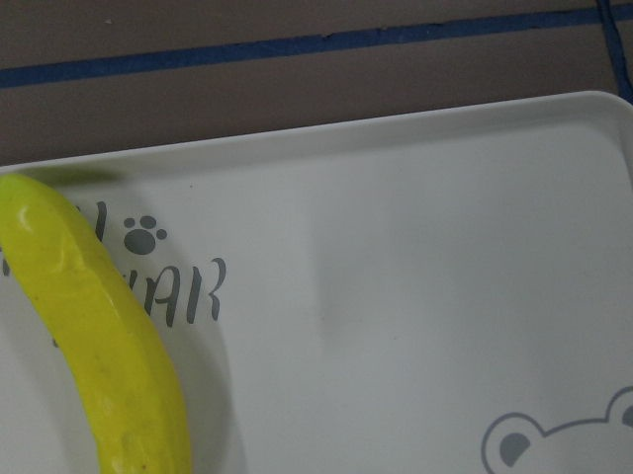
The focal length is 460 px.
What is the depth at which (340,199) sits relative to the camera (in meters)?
0.232

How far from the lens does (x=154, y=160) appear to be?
0.723ft

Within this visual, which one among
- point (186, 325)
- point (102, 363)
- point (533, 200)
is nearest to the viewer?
point (102, 363)

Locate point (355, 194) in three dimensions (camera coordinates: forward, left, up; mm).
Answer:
(233, -20, 23)

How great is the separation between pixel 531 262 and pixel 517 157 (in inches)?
2.20

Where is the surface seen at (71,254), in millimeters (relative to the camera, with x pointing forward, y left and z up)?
(189, 101, -6)

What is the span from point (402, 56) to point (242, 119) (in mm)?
92

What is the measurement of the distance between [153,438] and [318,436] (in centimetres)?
7.6

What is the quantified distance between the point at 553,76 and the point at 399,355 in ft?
0.578

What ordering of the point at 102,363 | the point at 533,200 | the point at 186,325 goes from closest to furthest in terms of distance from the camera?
the point at 102,363 → the point at 186,325 → the point at 533,200

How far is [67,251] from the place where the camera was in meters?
0.189

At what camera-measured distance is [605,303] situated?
23.9 cm

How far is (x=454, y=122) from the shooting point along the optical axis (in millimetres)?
239

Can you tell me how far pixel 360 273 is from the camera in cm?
22.9

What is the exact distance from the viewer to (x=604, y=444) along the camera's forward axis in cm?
23.1

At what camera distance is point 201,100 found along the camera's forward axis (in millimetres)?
233

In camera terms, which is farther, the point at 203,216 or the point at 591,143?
the point at 591,143

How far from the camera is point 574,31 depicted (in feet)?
0.854

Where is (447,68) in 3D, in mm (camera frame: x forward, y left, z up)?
(249, -71, 93)

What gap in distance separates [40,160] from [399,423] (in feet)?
0.706

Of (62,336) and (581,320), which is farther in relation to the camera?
(581,320)

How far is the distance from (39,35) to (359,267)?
0.198m

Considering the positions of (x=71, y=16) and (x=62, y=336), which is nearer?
(x=62, y=336)
